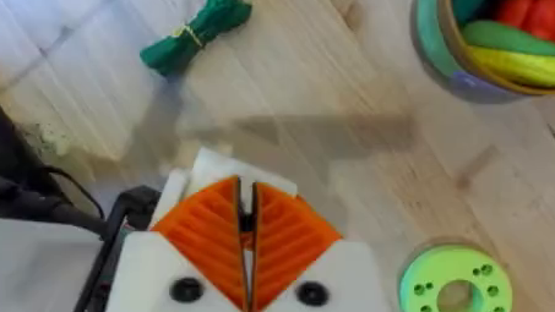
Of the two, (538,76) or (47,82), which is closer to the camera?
(538,76)

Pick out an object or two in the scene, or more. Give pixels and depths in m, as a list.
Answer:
- small dark-green toy vegetable [199, 28]: 0.364 m

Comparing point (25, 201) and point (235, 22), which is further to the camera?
point (235, 22)

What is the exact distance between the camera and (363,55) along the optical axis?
1.278ft

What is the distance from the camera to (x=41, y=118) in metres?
0.39

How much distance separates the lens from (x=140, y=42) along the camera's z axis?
384 millimetres

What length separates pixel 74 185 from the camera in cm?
39.1

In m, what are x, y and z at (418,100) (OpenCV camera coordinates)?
(0.119, -0.047, 0.393)

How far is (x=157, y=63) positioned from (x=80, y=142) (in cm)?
10.4

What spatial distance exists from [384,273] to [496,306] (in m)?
0.09

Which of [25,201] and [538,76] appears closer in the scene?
[25,201]

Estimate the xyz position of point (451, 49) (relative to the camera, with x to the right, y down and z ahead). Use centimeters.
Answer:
(11.6, -7.1, 31.3)

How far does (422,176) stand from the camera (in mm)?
398

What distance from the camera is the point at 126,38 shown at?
1.259 ft

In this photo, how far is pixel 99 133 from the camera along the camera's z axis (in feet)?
1.28

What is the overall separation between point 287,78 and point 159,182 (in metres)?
0.14

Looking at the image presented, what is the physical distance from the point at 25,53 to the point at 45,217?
0.753 feet

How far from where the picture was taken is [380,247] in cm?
40.1
